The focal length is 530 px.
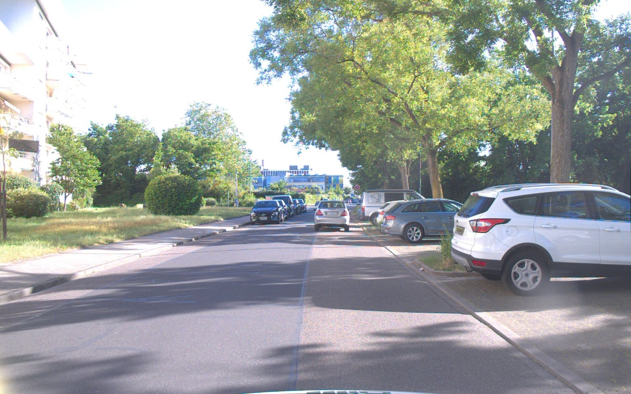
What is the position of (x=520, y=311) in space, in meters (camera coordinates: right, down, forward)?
(2.70, 1.52, 7.19)

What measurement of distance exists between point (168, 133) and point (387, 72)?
58605mm

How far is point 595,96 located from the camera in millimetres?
12736

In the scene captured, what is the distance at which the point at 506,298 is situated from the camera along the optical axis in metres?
8.11

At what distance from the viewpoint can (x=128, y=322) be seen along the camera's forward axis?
253 inches

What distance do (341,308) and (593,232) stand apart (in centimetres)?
424

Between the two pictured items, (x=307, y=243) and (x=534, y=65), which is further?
(x=307, y=243)

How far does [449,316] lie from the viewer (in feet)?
22.9

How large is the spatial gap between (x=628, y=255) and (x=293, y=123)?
87.9 feet

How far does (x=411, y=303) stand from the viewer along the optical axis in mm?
7754

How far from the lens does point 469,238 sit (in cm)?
879

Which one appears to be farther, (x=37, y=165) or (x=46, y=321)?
(x=37, y=165)

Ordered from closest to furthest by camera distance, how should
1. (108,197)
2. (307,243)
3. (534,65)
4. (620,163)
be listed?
(534,65)
(307,243)
(620,163)
(108,197)

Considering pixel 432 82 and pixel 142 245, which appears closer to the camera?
pixel 142 245

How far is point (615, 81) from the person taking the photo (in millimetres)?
12333

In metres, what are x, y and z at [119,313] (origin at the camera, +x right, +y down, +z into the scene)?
(-2.63, 1.49, 6.91)

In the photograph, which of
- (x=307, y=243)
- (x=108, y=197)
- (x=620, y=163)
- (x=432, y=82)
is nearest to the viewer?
(x=307, y=243)

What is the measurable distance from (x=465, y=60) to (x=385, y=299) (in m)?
5.72

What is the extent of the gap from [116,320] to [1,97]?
42.4m

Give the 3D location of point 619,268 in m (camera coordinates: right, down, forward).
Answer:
(4.69, 1.12, 8.33)

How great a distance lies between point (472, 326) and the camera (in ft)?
20.6

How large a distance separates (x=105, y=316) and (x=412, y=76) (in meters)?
17.2

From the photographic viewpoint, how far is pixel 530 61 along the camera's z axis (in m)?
10.8
